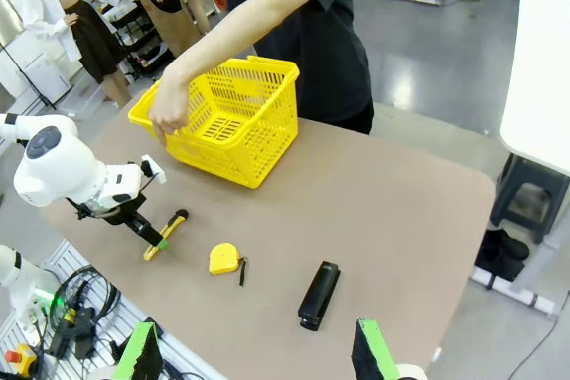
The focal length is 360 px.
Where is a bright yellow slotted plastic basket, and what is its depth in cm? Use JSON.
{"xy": [233, 151], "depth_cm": 66.2}
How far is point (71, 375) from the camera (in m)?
0.849
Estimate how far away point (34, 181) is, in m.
0.506
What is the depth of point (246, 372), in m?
0.588
